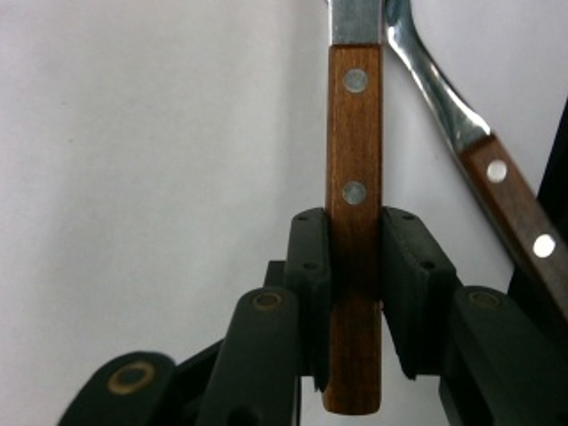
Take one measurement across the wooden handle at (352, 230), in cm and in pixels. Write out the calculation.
Actual span ≈ 1.1 cm
Edges: (331, 230), (379, 230)
Span in pixels = 379 − 331 = 48 px
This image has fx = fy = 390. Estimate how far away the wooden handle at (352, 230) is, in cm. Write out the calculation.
Depth = focal length × actual span ÷ span in pixels = 390 × 1.1 ÷ 48 = 8.9 cm
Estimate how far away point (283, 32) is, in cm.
12.2
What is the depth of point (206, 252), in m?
0.130
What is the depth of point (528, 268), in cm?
11.9
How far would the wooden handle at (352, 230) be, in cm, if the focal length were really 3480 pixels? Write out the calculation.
Depth = focal length × actual span ÷ span in pixels = 3480 × 1.1 ÷ 48 = 79.8 cm
